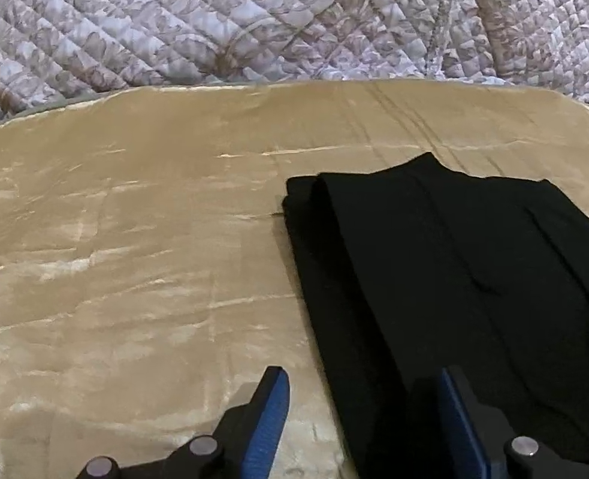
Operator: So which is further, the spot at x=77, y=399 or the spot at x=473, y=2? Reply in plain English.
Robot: Looks like the spot at x=473, y=2.
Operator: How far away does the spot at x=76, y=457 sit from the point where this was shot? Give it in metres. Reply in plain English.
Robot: Close to 0.109 meters.
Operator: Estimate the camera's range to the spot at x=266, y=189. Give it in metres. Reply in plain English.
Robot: That's 0.239 meters.
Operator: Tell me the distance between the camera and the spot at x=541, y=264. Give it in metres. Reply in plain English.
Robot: Close to 0.169 meters.
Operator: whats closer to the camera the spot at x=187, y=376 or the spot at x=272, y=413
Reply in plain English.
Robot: Closer: the spot at x=272, y=413
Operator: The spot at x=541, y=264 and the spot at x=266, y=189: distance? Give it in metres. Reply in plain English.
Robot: Looks like 0.174 meters.
